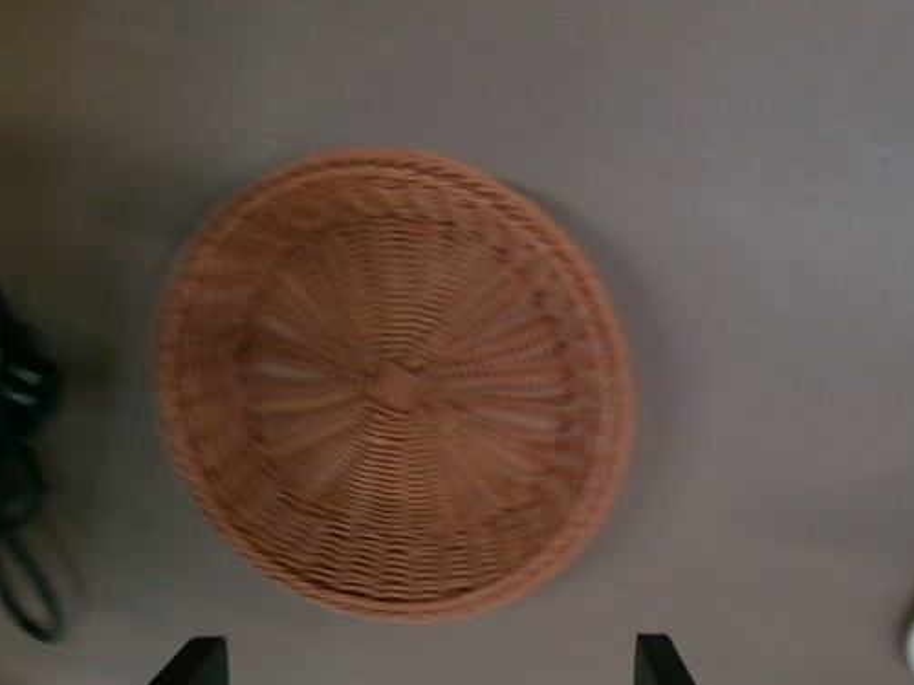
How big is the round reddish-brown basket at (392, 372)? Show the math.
True span ≈ 28.7 cm
Edge pixels: (156, 385), (632, 385)
Span in pixels = 632 − 156 = 476 px
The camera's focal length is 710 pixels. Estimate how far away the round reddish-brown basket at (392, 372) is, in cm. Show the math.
Depth = focal length × true span ÷ span in pixels = 710 × 28.7 ÷ 476 = 42.8 cm
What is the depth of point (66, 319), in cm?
48.7
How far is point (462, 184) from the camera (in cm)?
38.9
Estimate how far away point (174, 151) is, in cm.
45.3
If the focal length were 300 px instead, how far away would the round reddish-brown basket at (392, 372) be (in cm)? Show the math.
Depth = focal length × true span ÷ span in pixels = 300 × 28.7 ÷ 476 = 18.1 cm
